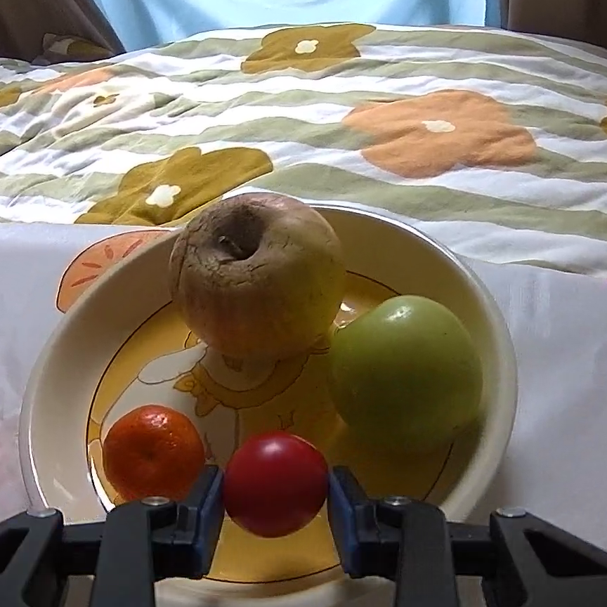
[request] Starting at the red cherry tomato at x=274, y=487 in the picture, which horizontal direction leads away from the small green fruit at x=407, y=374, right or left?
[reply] left
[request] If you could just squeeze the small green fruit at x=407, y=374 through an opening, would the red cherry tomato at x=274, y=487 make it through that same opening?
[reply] yes
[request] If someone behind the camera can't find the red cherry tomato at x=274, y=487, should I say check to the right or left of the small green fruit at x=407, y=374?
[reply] left
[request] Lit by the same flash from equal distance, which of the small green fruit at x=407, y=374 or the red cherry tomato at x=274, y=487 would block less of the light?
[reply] the red cherry tomato
